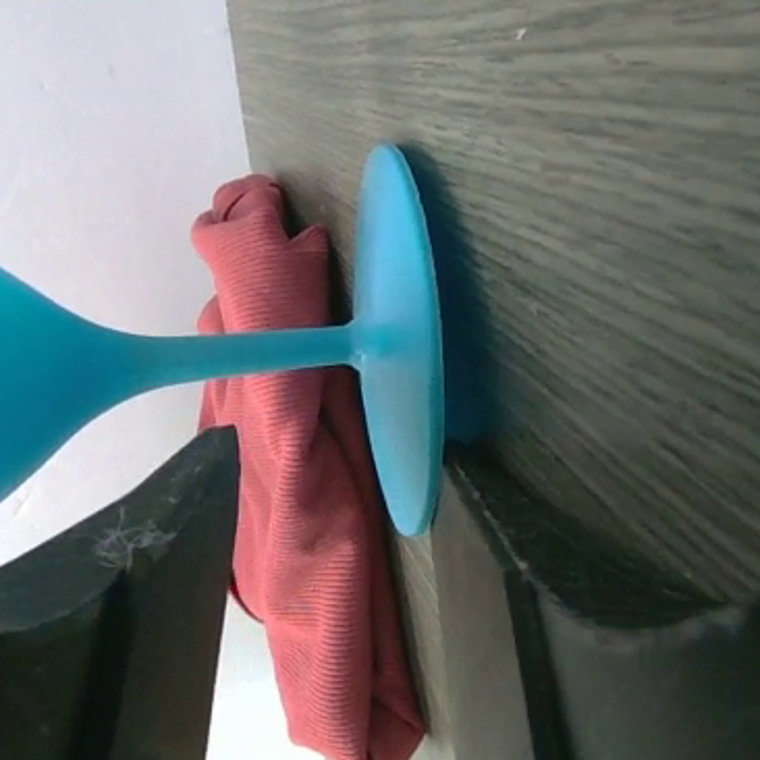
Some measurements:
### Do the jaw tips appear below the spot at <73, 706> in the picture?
No.

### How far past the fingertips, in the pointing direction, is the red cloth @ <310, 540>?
Approx. 18 millimeters.

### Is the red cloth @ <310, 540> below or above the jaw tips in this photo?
Below.

